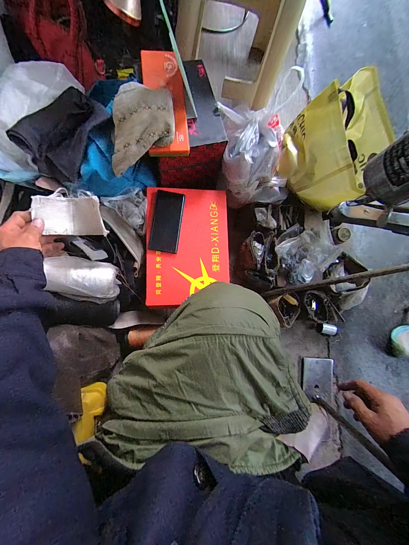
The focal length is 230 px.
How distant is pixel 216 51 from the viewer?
74.3 centimetres

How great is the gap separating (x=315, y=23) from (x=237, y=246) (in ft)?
2.654

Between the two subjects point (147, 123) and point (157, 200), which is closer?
point (147, 123)

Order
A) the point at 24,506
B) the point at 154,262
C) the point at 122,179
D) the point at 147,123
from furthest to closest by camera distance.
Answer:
the point at 154,262 > the point at 122,179 > the point at 147,123 > the point at 24,506

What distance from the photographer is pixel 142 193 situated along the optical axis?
1.933ft

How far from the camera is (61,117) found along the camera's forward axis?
466 millimetres

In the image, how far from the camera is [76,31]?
52.4 cm

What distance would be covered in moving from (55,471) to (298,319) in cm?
63.5

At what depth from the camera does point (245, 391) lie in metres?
0.277

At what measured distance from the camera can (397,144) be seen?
8.01 inches

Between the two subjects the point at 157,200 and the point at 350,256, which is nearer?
the point at 157,200

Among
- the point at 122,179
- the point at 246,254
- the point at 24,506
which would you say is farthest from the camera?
the point at 246,254

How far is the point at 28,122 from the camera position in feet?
1.427

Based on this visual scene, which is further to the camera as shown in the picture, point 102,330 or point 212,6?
point 212,6

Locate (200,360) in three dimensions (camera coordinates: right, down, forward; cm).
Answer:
(-0.5, 10.6, 27.3)

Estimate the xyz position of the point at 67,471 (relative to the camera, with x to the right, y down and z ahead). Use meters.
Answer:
(-0.137, 0.199, 0.226)

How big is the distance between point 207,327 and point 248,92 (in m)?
0.684

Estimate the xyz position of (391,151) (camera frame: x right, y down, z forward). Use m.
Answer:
(0.172, -0.112, 0.209)

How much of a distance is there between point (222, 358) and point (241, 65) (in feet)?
3.056

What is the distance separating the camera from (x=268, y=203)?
655 mm

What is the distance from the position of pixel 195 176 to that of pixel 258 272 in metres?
0.316

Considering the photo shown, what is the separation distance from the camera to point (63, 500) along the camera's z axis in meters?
0.209

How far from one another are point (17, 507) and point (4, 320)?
7.65 inches
